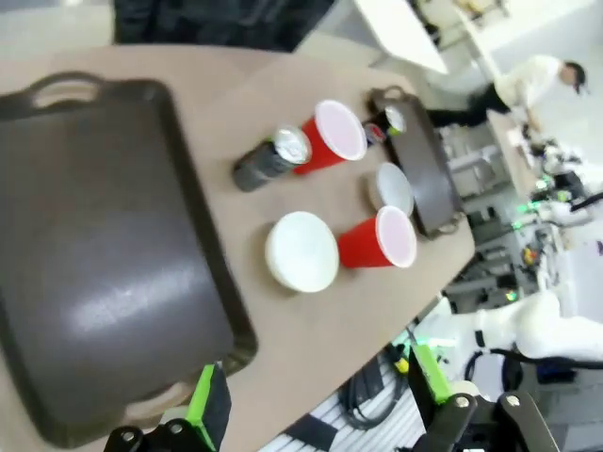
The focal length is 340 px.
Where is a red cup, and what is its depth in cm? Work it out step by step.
Pixel: (335, 134)
Endpoints: (317, 105), (332, 164)
Size in pixels = √((332 − 317)² + (164 − 105)²) = 61 px
Actual size ≈ 9.3 cm
Distance = focal length × actual size ÷ size in pixels = 340 × 9.3 ÷ 61 = 51.8 cm
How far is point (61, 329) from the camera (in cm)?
29.8
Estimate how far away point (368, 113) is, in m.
0.770
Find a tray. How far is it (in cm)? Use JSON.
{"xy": [116, 280], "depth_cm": 35.7}
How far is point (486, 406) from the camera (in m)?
0.082
